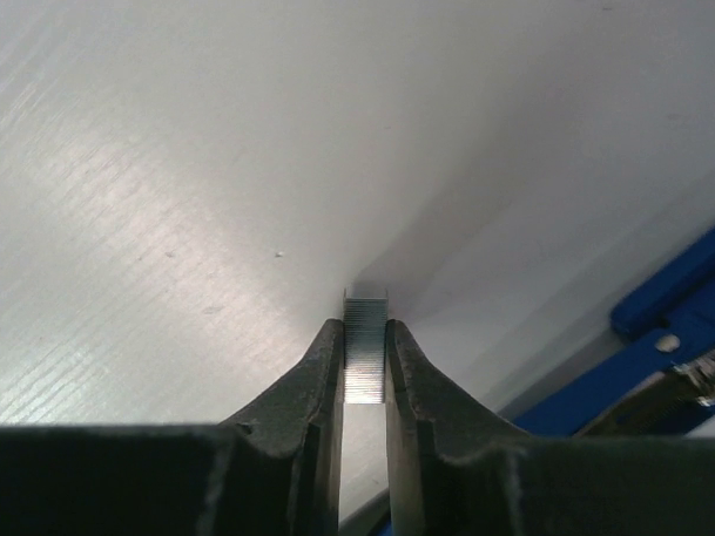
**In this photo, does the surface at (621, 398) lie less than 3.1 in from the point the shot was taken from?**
no

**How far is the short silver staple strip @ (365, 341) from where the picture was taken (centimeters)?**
14 cm

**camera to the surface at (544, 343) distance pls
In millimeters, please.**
157 mm

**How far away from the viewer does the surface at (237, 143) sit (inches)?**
5 in

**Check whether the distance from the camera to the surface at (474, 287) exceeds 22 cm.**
no

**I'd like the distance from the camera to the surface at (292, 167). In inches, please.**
6 in

